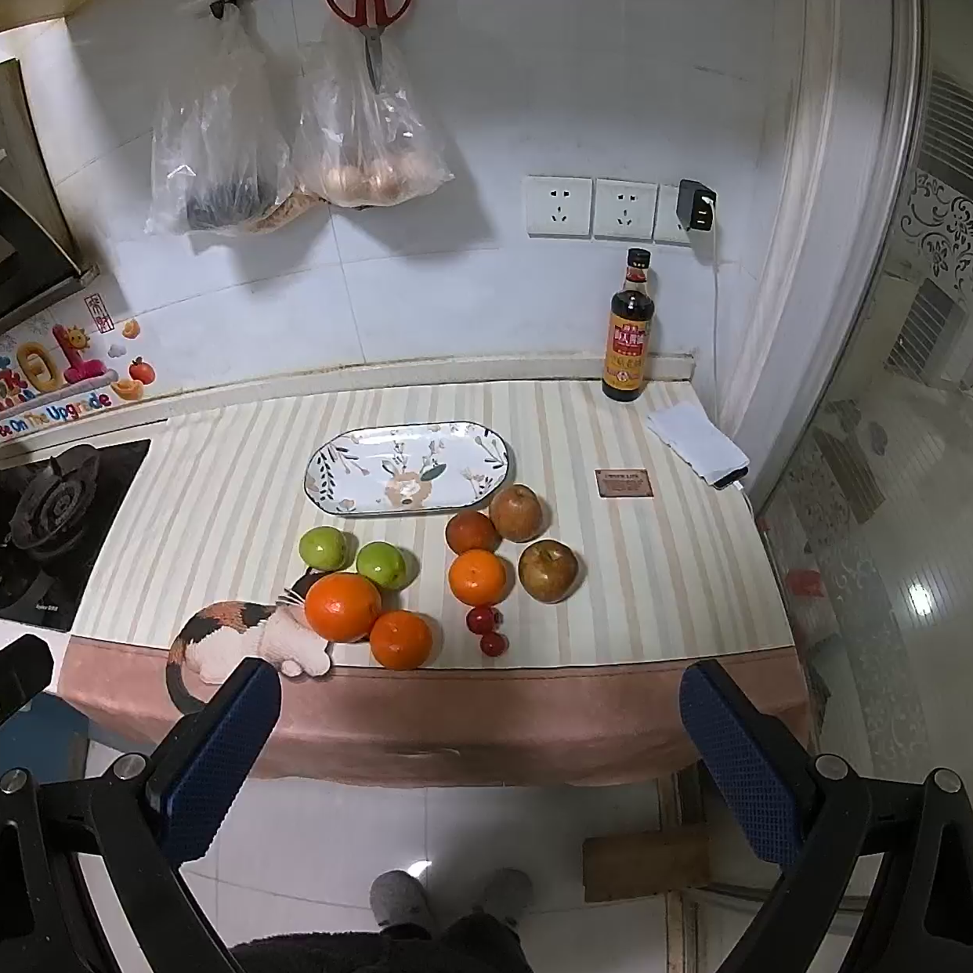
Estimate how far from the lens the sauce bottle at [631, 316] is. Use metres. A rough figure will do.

It's roughly 0.60 m from the lens.

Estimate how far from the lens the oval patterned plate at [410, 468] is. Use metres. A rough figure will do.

It's roughly 0.65 m from the lens.

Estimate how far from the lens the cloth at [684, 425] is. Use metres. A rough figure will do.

It's roughly 0.67 m from the lens.

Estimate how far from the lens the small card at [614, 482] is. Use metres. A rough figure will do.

It's roughly 0.63 m from the lens.

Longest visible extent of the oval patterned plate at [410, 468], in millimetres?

Around 276 mm, longest side.

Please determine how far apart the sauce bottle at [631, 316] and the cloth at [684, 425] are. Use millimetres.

Around 181 mm, point to point.

